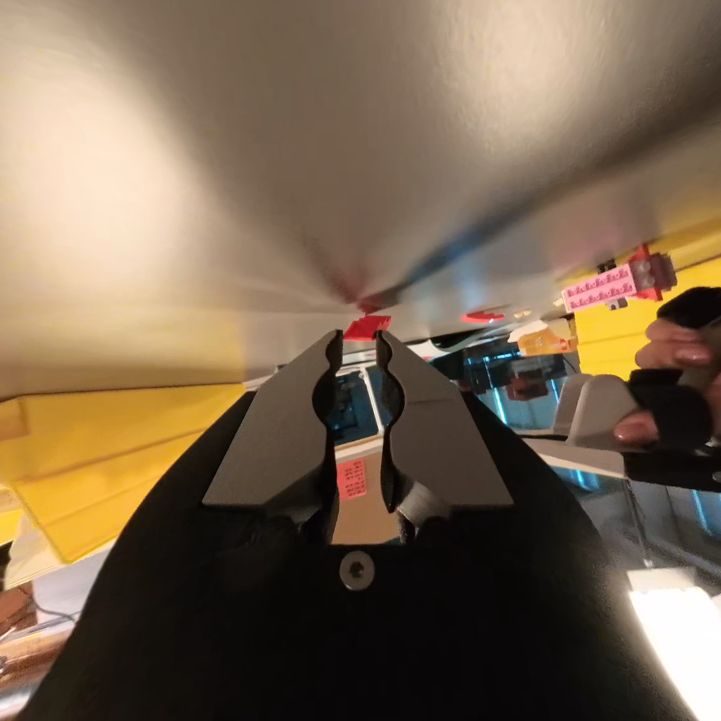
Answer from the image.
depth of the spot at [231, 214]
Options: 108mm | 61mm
61mm

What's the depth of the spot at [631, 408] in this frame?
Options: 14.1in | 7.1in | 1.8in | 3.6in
7.1in

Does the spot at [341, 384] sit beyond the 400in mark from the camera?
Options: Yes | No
No

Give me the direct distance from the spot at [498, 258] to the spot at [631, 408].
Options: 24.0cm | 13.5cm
13.5cm

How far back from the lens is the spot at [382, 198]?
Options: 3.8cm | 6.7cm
6.7cm

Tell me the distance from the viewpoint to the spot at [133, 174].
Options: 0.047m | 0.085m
0.047m

